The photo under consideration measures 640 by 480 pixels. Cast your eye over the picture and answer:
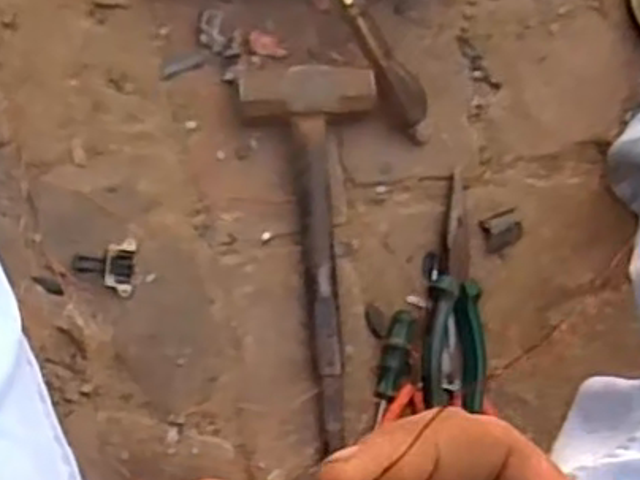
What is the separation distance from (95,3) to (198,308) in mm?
237

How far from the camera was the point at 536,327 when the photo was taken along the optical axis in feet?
2.470

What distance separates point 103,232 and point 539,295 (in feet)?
1.125

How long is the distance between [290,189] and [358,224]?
0.060 meters

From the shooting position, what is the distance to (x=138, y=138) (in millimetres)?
711

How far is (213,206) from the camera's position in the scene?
72.0 cm

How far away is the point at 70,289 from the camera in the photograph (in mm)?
699

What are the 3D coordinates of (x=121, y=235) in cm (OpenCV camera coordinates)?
(-14.9, -0.2, 69.9)

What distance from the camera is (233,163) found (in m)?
0.725

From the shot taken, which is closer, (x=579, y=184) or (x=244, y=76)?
(x=244, y=76)

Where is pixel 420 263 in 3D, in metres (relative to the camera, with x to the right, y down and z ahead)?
(0.078, 0.020, 0.742)

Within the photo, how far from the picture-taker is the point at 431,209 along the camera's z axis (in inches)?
29.39

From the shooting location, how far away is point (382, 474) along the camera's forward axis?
7.45 inches

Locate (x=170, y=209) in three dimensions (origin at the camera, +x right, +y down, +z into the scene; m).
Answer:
(-0.114, -0.021, 0.711)

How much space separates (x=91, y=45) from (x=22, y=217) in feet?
0.452

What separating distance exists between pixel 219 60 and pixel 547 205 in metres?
0.278

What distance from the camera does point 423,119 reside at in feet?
2.395

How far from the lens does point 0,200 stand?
69.0cm

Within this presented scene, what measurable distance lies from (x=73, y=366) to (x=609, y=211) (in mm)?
440
